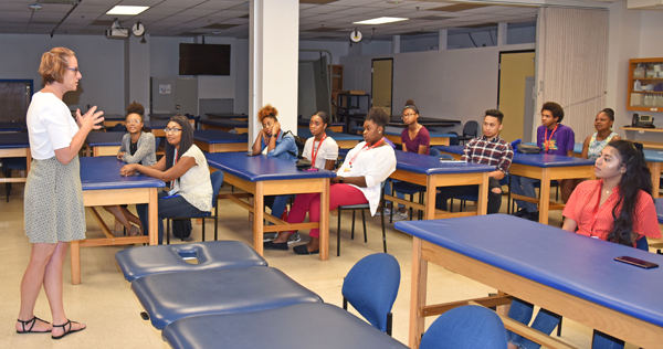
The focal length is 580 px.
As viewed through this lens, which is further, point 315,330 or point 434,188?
point 434,188

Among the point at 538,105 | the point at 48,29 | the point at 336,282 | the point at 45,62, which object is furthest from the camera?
the point at 48,29

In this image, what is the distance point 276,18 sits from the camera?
6.37m

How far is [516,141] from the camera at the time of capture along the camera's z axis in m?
5.73

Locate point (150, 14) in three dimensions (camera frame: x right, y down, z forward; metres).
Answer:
(-2.75, -2.43, 8.84)

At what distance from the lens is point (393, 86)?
13195 mm

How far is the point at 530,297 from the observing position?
2020 mm

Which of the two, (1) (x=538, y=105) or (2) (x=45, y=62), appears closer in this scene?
(2) (x=45, y=62)

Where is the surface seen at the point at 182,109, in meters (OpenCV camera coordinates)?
(-3.42, -1.49, 13.38)

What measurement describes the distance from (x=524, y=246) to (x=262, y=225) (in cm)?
245

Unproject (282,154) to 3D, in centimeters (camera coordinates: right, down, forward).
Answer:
(-45, -19, 533)

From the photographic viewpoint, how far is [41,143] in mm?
2695

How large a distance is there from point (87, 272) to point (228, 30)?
8058mm

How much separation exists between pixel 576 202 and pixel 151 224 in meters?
2.60

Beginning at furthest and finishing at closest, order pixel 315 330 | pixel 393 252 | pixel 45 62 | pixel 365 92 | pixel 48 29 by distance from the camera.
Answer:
pixel 365 92
pixel 48 29
pixel 393 252
pixel 45 62
pixel 315 330

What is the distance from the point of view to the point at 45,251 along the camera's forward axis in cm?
283

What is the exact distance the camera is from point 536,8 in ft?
26.4

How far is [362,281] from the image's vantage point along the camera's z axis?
209 centimetres

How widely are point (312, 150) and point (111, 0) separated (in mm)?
3807

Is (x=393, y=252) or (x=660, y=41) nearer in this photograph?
(x=393, y=252)

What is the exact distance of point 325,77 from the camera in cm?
870

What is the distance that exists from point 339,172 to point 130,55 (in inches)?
358

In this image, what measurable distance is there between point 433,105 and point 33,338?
396 inches
